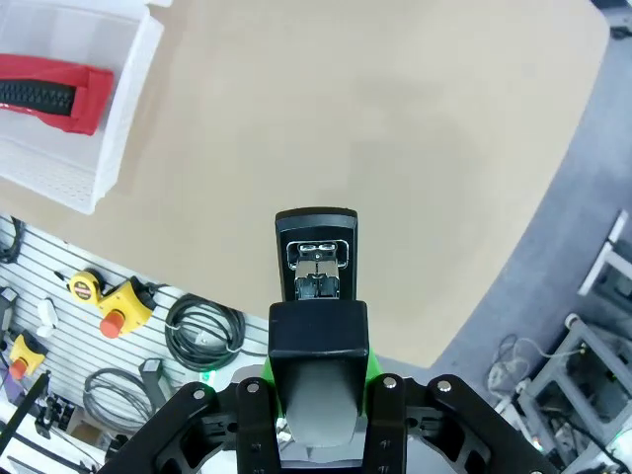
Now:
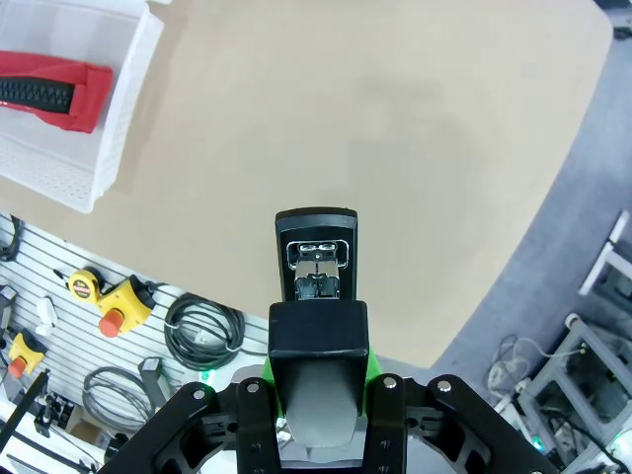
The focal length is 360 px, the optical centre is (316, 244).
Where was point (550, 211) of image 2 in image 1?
[549, 211]
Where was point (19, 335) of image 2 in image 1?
[20, 336]
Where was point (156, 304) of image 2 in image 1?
[157, 305]
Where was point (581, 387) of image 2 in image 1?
[581, 387]
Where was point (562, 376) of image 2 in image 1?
[562, 376]
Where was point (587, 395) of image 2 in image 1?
[587, 395]
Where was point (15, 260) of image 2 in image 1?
[16, 262]
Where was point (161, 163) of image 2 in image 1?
[162, 165]
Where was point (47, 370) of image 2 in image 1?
[48, 372]
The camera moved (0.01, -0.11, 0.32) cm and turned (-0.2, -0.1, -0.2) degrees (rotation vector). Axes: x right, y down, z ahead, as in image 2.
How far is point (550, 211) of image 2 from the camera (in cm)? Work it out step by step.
Same point in image 1: (549, 211)
Lens distortion: too large to triangulate
Depth by eye ≈ 139.8 cm
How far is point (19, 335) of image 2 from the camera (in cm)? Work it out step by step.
Same point in image 1: (20, 336)
Lens distortion: too large to triangulate
Depth by eye ≈ 59.8 cm
